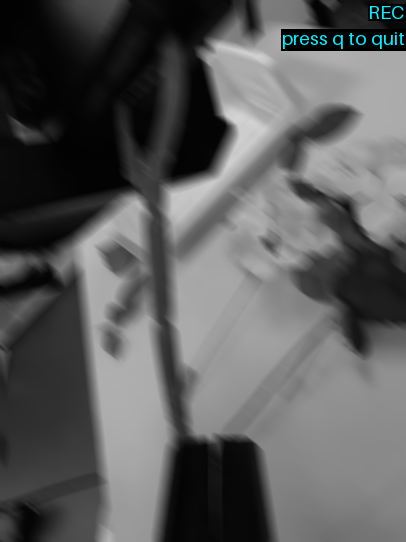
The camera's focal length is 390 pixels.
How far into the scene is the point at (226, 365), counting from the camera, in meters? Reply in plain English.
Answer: The depth is 0.49 m.
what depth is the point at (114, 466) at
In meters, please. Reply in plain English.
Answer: The camera is 0.54 m from the point at (114, 466).
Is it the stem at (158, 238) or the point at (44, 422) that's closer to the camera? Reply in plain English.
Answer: It's the stem at (158, 238).
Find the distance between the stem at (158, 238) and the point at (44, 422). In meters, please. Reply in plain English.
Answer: About 2.48 m apart.
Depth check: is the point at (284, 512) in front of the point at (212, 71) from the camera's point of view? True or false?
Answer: True
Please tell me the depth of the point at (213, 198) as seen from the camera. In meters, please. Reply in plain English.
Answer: Approximately 0.62 m.
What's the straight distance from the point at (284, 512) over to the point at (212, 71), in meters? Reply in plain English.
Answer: approx 0.73 m
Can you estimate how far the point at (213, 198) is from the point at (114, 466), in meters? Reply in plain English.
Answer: roughly 0.42 m
